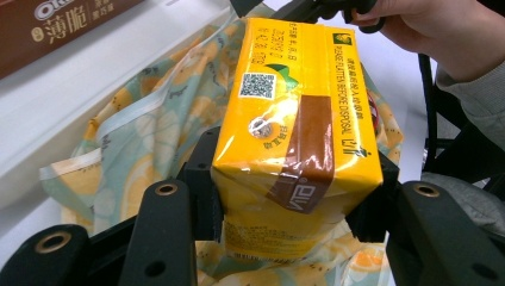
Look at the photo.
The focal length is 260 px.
A ruler laid along the yellow carton would read about 3.9in.
Between the brown box and the yellow carton, the one that comes first in depth is the yellow carton.
The real-world width of the yellow carton is close to 1.7in.
From the brown box at (41, 23) to the yellow carton at (297, 173) it is 9.2in.
